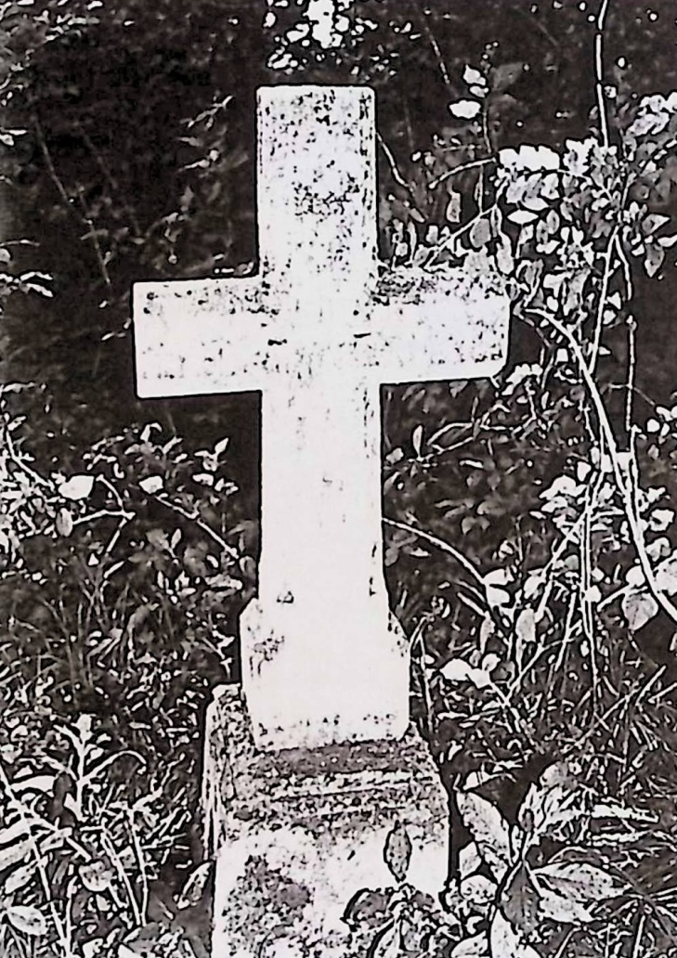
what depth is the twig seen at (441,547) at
Roughly 237.3 cm
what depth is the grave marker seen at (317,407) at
Roughly 229.9 cm
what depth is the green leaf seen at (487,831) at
Roughly 245.0 cm
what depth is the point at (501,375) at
Roughly 236.4 cm
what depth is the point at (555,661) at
Roughly 243.4 cm
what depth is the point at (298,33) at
Roughly 224.3 cm
